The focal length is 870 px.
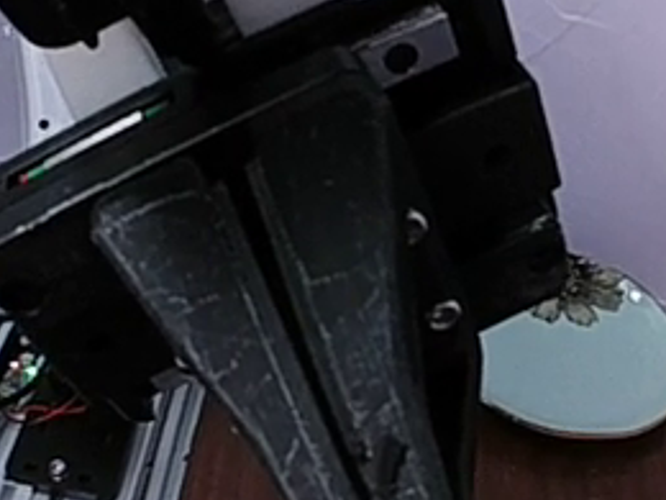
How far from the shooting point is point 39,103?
17.57 inches

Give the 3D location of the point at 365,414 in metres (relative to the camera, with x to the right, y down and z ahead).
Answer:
(0.004, 0.020, 0.103)

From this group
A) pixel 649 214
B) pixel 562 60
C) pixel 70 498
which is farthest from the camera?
pixel 649 214

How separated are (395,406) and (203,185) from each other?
44 mm

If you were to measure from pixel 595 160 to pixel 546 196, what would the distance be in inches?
21.40

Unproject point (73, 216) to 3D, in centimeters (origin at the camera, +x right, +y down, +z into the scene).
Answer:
(-4.0, -0.5, 13.0)

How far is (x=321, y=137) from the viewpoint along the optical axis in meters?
0.12

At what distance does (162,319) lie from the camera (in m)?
0.12

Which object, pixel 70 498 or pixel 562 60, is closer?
pixel 70 498

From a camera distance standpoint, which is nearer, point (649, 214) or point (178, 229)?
point (178, 229)

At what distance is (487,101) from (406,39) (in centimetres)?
1.8

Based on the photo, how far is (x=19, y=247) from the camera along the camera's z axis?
0.432 ft

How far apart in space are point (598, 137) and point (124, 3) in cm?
60.3

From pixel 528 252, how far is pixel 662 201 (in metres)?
0.58

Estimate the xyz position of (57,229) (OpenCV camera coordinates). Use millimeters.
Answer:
(-43, -3, 131)

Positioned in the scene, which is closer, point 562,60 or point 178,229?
point 178,229

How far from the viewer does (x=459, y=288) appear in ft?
0.49

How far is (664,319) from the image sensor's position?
0.64 meters

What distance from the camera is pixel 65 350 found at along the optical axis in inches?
6.02

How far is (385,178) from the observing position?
11.8 cm

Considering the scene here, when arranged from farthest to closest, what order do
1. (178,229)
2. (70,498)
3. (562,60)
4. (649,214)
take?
1. (649,214)
2. (562,60)
3. (70,498)
4. (178,229)

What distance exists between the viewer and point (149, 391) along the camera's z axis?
172 millimetres
